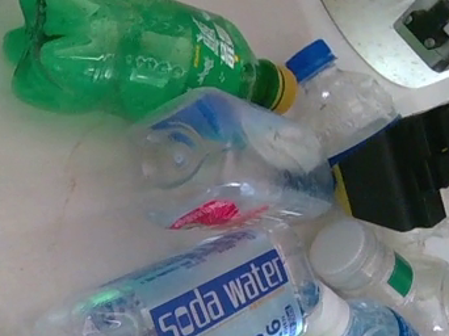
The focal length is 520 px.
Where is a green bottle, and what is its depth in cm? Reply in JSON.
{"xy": [130, 40], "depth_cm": 21.8}
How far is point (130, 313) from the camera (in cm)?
18.2
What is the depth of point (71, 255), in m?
0.234
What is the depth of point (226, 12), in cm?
34.9
